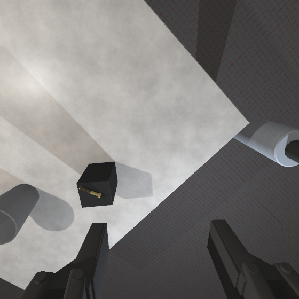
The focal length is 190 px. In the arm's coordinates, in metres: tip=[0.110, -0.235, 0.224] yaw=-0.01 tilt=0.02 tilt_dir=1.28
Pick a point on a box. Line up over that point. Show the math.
Box: at (98, 183)
Going straight down, the gripper lands at: (145, 126)
Offset right in the picture ≈ -0.090 m
Offset up in the picture ≈ -0.088 m
Picture right, in the arm's axes = (cos(yaw), sin(yaw)) = (cos(-0.01), sin(-0.01)) = (1.000, -0.010)
Picture up, in the arm's axes = (-sin(yaw), cos(yaw)) = (0.010, 1.000)
Move = offset right × picture right + offset up × picture up = -0.090 × (1.000, -0.010) + (-0.088) × (0.010, 1.000) = (-0.091, -0.087) m
Target = tip + move = (0.110, -0.235) + (-0.091, -0.087) = (0.019, -0.322) m
Distance to move = √((-0.091)² + (-0.087)²) = 0.126 m
Lined up before the move (within 0.02 m)? 0.126 ≥ 0.02, so no
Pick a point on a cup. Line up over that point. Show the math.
Cup: at (16, 209)
Going straight down, the gripper lands at: (145, 126)
Offset right in the picture ≈ -0.255 m
Offset up in the picture ≈ -0.144 m
Picture right, in the arm's axes = (cos(yaw), sin(yaw)) = (cos(-0.01), sin(-0.01)) = (1.000, -0.010)
Picture up, in the arm's axes = (-sin(yaw), cos(yaw)) = (0.010, 1.000)
Move = offset right × picture right + offset up × picture up = -0.255 × (1.000, -0.010) + (-0.144) × (0.010, 1.000) = (-0.256, -0.141) m
Target = tip + move = (0.110, -0.235) + (-0.256, -0.141) = (-0.146, -0.376) m
Distance to move = √((-0.256)² + (-0.141)²) = 0.292 m
Lined up before the move (within 0.02 m)? 0.292 ≥ 0.02, so no
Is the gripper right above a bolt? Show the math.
Bolt: at (91, 192)
Going straight down, the gripper lands at: (145, 126)
Offset right in the picture ≈ -0.103 m
Offset up in the picture ≈ -0.102 m
Picture right, in the arm's axes = (cos(yaw), sin(yaw)) = (cos(-0.01), sin(-0.01)) = (1.000, -0.010)
Picture up, in the arm's axes = (-sin(yaw), cos(yaw)) = (0.010, 1.000)
Move = offset right × picture right + offset up × picture up = -0.103 × (1.000, -0.010) + (-0.102) × (0.010, 1.000) = (-0.104, -0.101) m
Target = tip + move = (0.110, -0.235) + (-0.104, -0.101) = (0.006, -0.336) m
Distance to move = √((-0.104)² + (-0.101)²) = 0.145 m
Lined up (within 0.02 m)? 0.145 ≥ 0.02, so no
